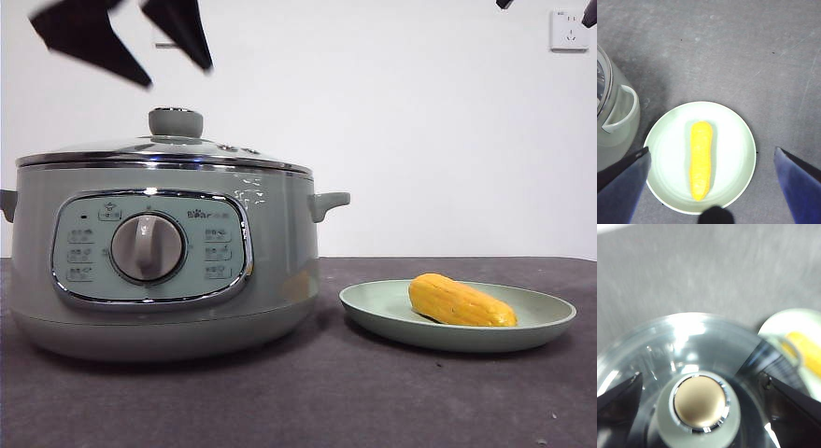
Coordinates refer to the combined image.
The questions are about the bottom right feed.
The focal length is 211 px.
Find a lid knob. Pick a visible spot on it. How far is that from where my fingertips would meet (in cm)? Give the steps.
Where the fingertips would meet: pixel (701, 379), depth: about 13.3 cm
Lid knob: pixel (700, 402), depth: about 15.7 cm
Ahead = object depth - fingertip depth = 15.7 - 13.3 = 2.4 cm
Right of the fingertips: about -0.1 cm
Down from the fingertips: about 2.2 cm
Distance = sqrt(ahead^2 + right^2 + down^2) = sqrt(2.4^2 + (-0.1)^2 + 2.2^2) = 3.3 cm
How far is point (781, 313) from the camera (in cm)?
43.8
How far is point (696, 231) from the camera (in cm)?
60.9
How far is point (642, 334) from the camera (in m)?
0.25
